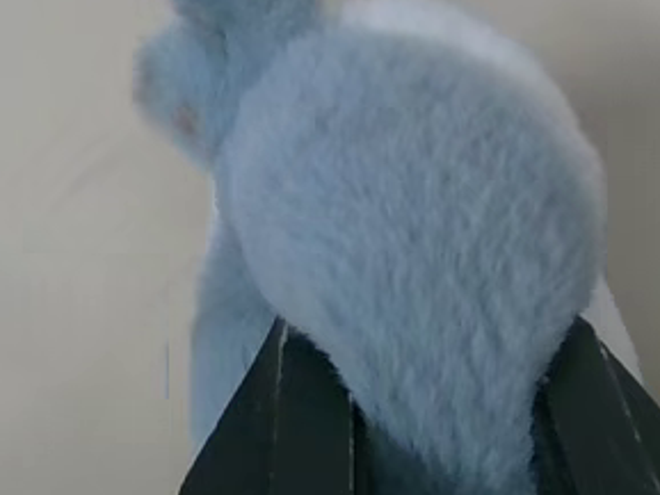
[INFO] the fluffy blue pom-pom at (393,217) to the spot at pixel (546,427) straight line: 2.0 cm
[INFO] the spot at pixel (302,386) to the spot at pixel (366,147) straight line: 2.0 cm
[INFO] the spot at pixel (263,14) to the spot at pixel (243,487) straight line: 4.8 cm
